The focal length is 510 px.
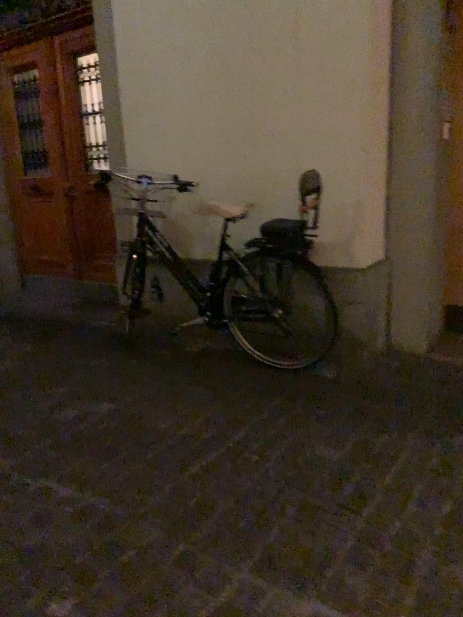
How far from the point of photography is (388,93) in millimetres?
2746

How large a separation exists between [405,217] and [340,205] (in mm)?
422

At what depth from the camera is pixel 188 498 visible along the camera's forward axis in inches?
72.2

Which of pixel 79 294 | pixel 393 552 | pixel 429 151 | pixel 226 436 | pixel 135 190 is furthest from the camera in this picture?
pixel 79 294

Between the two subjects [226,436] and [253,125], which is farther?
[253,125]

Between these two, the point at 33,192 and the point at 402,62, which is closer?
the point at 402,62

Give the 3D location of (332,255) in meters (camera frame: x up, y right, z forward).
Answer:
(0.25, 0.55, 2.76)

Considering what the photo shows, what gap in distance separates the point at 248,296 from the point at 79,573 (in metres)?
1.88

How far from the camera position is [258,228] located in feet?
9.18

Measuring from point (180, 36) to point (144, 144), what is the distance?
68cm

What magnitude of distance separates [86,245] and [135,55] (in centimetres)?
165

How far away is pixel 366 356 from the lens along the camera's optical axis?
2.94m

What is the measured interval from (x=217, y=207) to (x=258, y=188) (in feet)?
1.22

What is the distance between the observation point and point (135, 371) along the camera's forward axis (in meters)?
2.96

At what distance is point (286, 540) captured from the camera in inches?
63.7

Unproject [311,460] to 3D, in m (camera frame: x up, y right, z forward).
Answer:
(-0.63, 0.32, 2.03)

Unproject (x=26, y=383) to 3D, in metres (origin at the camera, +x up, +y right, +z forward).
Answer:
(-0.45, -1.13, 2.83)

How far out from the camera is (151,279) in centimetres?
359

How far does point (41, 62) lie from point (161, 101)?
1593 mm

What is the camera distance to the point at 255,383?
2756mm

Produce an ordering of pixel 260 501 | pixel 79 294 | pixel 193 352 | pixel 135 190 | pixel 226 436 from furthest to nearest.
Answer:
pixel 79 294 → pixel 135 190 → pixel 193 352 → pixel 226 436 → pixel 260 501

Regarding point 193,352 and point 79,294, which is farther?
point 79,294

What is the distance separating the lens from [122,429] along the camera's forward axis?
2.32 meters
